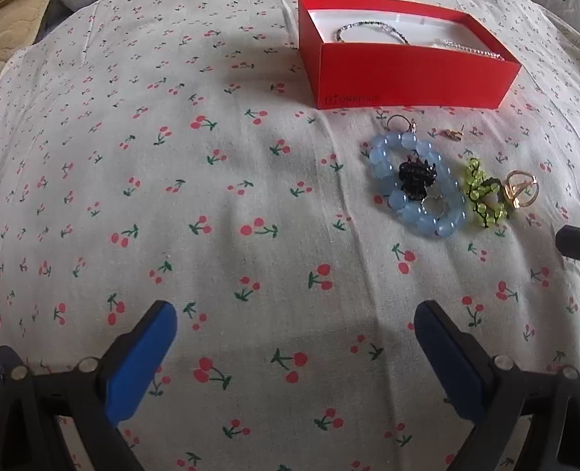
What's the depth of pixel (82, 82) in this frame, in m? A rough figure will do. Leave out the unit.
0.23
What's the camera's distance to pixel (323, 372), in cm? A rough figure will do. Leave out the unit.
11
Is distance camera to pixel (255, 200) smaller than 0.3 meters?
yes
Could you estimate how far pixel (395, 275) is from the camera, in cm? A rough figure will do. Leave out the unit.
13
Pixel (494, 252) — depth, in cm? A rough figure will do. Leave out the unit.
13
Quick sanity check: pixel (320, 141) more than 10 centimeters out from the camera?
yes
